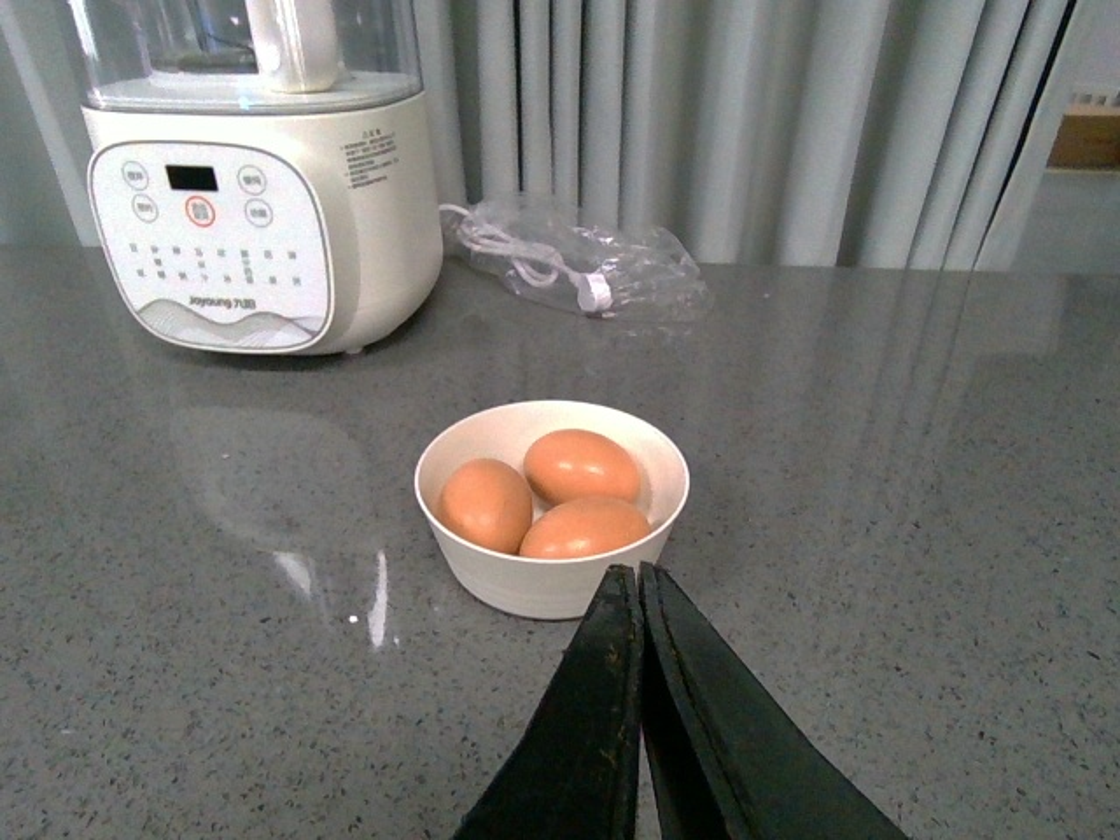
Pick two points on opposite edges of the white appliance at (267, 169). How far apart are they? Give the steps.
Real size ≈ 21.3 cm
Edges: (89, 188), (429, 153)
Size in pixels = √((429 − 89)² + (188 − 153)²) = 342 px
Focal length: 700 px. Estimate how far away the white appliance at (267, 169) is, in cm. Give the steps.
Distance = focal length × real size ÷ size in pixels = 700 × 21.3 ÷ 342 = 43.6 cm
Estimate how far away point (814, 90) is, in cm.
62.6
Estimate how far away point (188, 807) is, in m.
0.223
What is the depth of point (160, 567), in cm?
31.7
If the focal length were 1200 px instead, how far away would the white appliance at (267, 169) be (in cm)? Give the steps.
Distance = focal length × real size ÷ size in pixels = 1200 × 21.3 ÷ 342 = 74.7 cm
